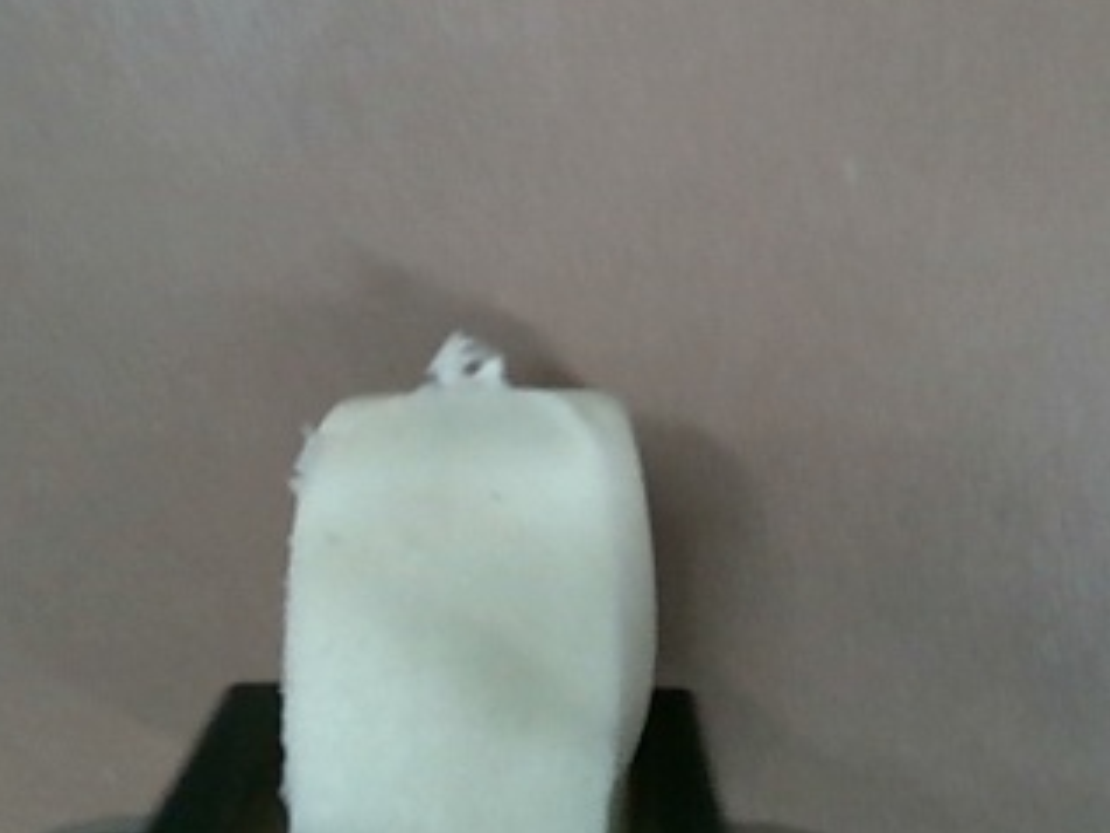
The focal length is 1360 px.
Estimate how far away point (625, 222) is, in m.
0.166
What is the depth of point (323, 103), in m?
0.168
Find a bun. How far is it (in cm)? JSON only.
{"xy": [467, 712], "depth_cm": 13.3}
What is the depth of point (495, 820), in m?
0.134
